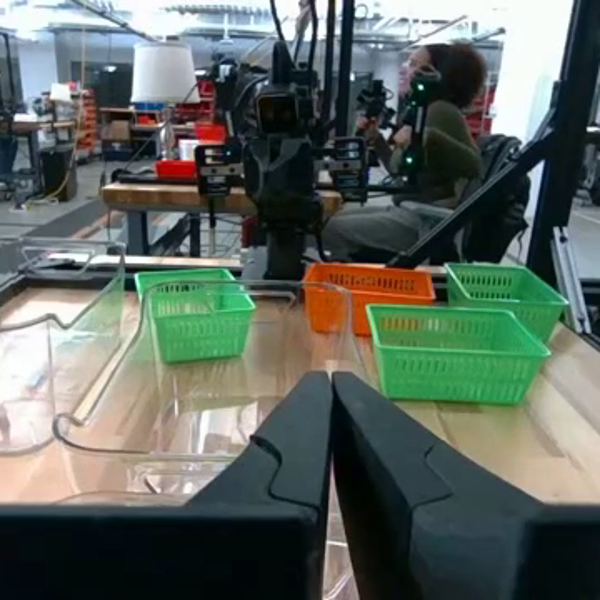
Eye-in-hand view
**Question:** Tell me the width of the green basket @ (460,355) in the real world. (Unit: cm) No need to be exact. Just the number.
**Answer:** 15

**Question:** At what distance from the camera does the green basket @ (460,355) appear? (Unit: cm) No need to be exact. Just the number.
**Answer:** 48

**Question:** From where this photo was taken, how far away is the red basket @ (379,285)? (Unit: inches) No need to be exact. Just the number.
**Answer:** 28

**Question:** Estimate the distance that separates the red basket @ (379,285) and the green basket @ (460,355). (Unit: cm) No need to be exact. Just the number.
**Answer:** 23

